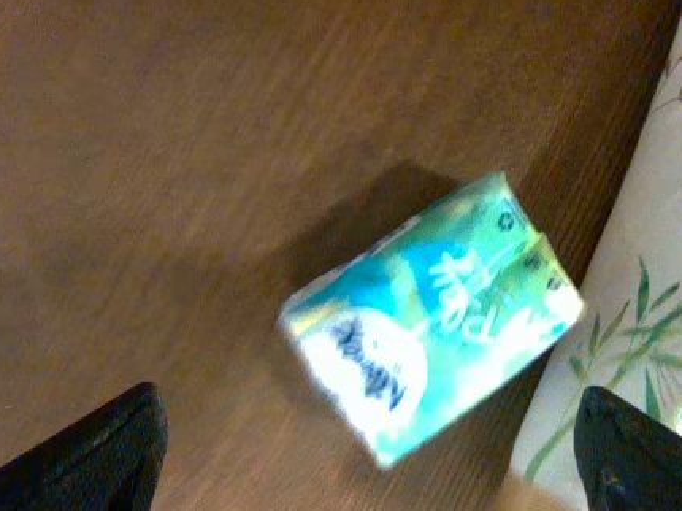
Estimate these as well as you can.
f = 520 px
How should I move, left or right, to get my gripper in line with the teal packet?
Answer: right
How far should the end effector advance along its axis to be level with the teal packet?
Answer: approximately 0.044m
